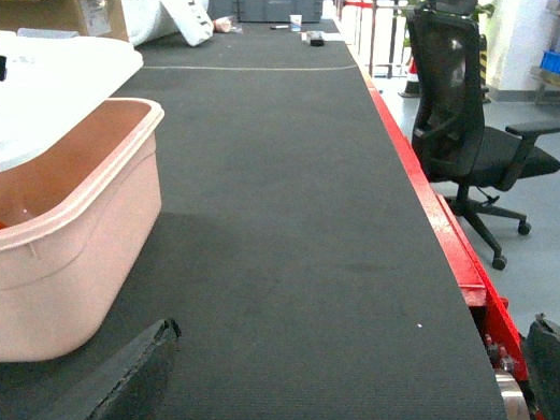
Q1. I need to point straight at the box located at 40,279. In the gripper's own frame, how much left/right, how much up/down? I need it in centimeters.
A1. Left 20.5 centimeters, down 11.4 centimeters

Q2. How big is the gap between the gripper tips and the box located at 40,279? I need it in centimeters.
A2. Approximately 29.1 centimeters

